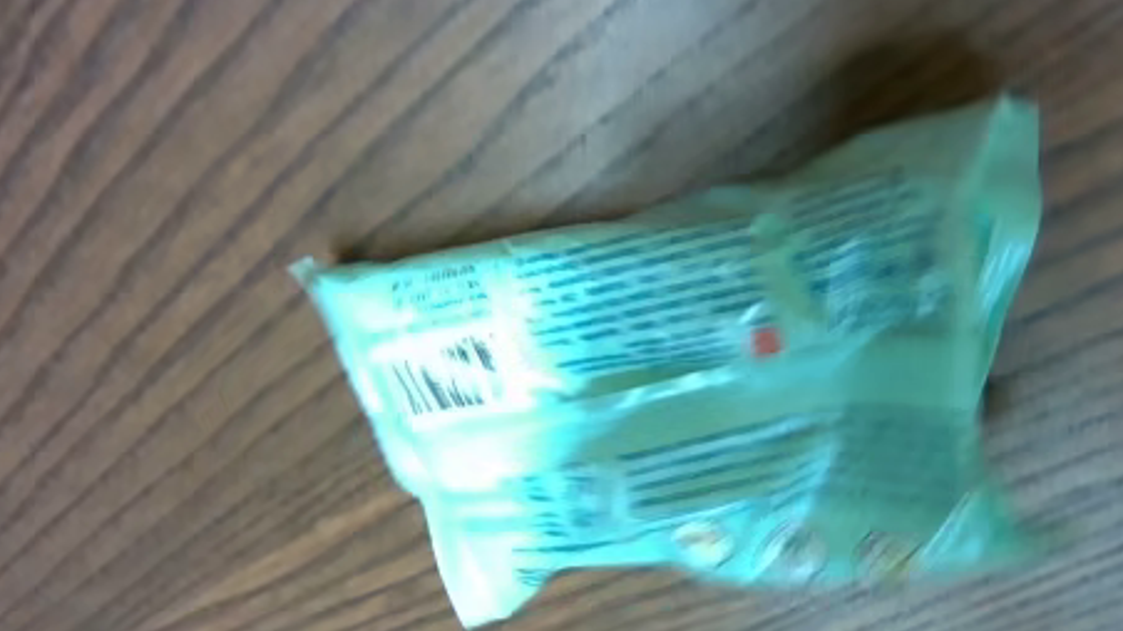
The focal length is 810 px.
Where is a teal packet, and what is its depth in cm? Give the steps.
Location: (667, 386)
Edges: (395, 474), (1000, 332)
Span in the image = sqrt((1000 - 395)^2 + (474 - 332)^2) = 621 px
Actual span: about 11.2 cm
Distance from the camera = focal length * actual span / span in the image = 810 * 11.2 / 621 = 14.6 cm
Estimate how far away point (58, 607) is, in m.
0.228
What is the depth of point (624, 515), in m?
0.145
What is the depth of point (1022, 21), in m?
0.124
